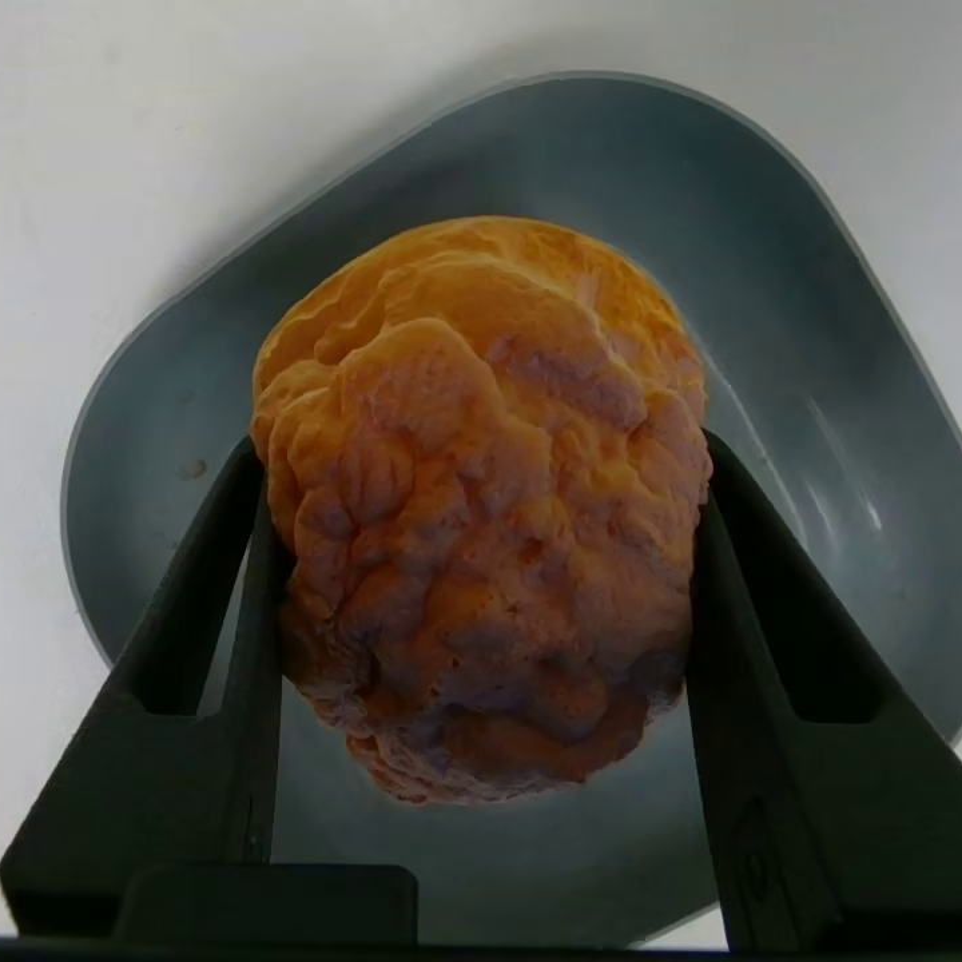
Quick check: the bun wider than 7 cm? No
